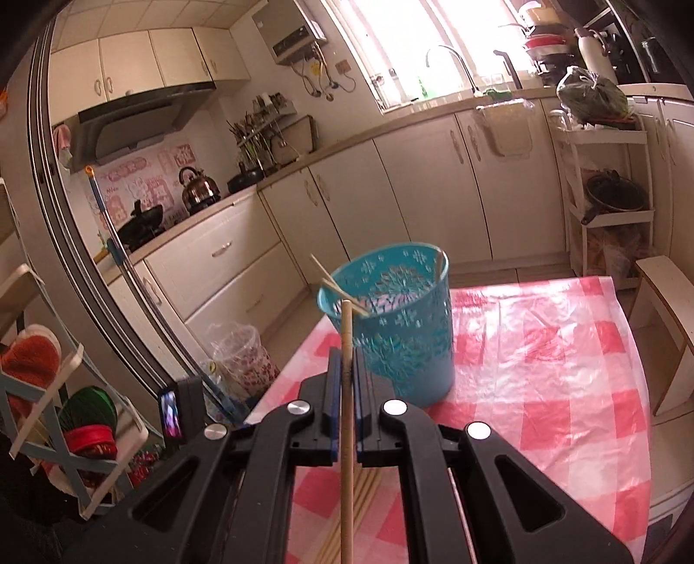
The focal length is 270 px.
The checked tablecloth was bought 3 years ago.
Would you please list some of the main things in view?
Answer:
A teal basket, wooden sticks, a checked cloth, cabinets, a kettle, a range hood and slippers
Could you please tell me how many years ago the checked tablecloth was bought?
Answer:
3 years ago
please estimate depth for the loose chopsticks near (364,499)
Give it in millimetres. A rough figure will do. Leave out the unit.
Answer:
207
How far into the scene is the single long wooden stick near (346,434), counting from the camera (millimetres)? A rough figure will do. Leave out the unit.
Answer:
108
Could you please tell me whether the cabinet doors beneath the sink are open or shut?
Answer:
The cabinet doors beneath the sink are shut.
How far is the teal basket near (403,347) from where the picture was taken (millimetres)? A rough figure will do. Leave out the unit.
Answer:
225
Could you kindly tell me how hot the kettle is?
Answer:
I'm afraid I can't tell the kettle's temperature from a photo.
